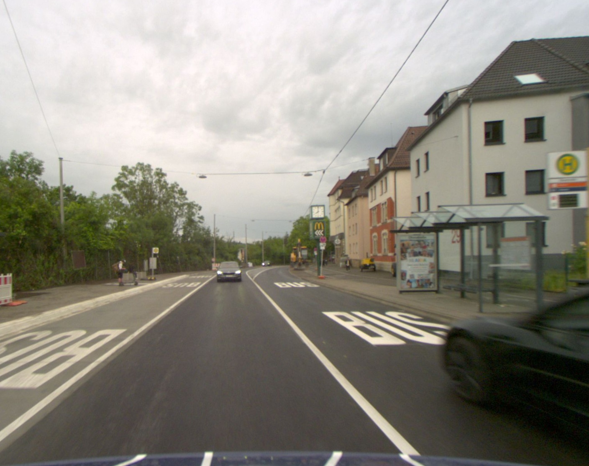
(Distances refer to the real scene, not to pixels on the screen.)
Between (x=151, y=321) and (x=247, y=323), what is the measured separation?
2662 mm

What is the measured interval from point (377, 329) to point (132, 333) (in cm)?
559

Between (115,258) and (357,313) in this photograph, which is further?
(115,258)

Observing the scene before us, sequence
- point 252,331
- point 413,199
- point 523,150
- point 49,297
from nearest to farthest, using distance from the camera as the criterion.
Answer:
1. point 252,331
2. point 49,297
3. point 523,150
4. point 413,199

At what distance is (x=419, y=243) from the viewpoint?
14.7 metres

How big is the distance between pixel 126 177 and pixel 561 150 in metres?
41.9

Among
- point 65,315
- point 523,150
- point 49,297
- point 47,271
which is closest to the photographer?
point 65,315

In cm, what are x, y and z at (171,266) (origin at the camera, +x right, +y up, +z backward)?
(-1568, -419, -4571)

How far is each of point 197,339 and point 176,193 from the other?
50835 mm

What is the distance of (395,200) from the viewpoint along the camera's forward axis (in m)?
39.1

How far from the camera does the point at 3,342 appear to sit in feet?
22.7

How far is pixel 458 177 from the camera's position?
24.9m

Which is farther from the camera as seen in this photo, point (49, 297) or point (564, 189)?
point (49, 297)

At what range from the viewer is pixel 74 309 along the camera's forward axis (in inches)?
432

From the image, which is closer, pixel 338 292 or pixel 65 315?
pixel 65 315

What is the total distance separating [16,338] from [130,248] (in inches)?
1106

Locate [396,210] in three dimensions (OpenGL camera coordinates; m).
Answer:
(8.84, 1.90, -39.05)

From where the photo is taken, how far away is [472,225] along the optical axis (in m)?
10.2

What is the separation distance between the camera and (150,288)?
21203 mm

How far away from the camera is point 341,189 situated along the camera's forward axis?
7620cm

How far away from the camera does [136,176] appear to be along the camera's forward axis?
1768 inches

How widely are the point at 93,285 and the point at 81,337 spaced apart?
15916 mm

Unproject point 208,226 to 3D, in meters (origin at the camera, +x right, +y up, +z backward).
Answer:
(-16.16, 1.24, -68.07)
